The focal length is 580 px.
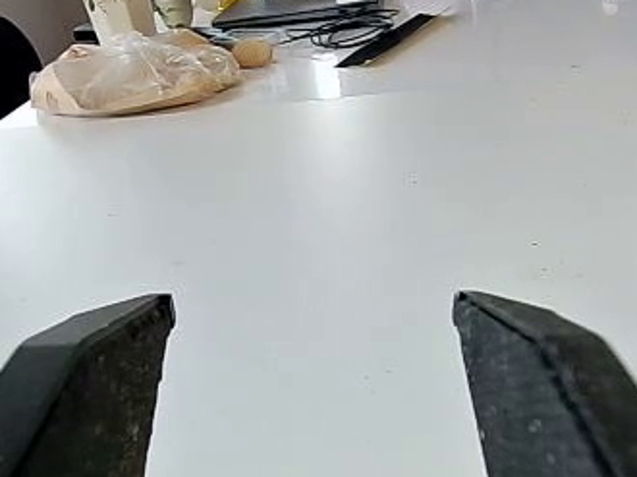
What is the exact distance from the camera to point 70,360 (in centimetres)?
6.7

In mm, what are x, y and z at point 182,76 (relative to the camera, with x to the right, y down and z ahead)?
(-138, -163, 593)

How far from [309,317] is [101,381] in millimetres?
214

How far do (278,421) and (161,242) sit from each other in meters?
0.177

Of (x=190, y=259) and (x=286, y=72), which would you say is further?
(x=286, y=72)

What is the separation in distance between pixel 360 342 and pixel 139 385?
18.4 cm

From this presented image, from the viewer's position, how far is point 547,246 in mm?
313

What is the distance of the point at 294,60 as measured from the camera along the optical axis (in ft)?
2.290

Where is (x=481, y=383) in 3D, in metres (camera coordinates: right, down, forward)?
(0.025, 0.022, 0.090)

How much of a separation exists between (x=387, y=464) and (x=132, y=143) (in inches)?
16.16

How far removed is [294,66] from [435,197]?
361 mm

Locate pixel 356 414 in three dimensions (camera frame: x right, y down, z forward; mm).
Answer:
(15, 69, 226)

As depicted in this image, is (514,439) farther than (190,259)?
No

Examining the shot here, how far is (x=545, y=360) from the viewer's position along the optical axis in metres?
0.069

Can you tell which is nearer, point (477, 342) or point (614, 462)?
point (614, 462)

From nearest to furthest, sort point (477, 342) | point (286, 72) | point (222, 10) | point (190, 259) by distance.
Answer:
point (477, 342), point (190, 259), point (286, 72), point (222, 10)

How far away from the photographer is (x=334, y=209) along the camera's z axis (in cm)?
37.7

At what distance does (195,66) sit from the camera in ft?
1.983

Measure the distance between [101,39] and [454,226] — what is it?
53.6cm

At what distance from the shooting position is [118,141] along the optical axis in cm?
53.6

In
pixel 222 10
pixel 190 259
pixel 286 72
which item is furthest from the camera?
pixel 222 10

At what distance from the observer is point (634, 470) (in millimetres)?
56

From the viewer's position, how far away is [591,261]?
29.6 cm
